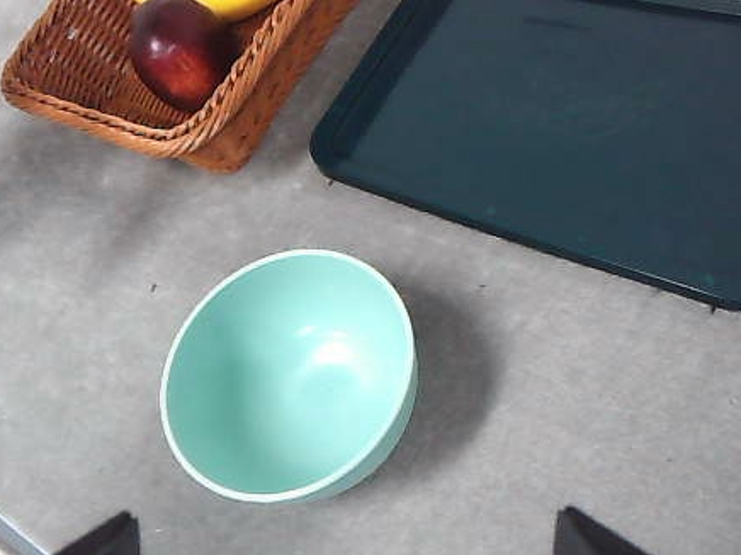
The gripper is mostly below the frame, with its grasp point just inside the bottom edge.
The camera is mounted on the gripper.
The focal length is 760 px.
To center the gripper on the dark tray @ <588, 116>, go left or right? right
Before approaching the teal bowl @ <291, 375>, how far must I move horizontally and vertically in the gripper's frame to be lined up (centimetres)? 2.8 centimetres left / 7.9 centimetres down
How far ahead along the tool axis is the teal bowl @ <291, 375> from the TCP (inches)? 9.8 inches
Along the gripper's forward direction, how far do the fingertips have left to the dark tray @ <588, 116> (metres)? 0.307 metres
